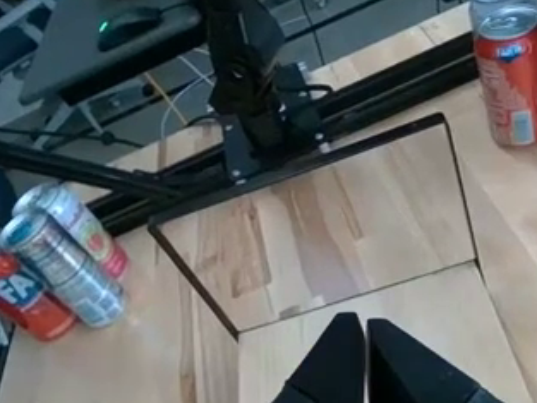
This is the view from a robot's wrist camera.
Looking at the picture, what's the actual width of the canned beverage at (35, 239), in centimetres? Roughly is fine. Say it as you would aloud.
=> Five centimetres.
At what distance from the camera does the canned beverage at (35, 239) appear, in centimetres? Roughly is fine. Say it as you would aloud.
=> Fifty-one centimetres.
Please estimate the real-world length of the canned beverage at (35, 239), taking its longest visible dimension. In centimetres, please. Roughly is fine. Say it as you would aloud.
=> Fourteen centimetres.
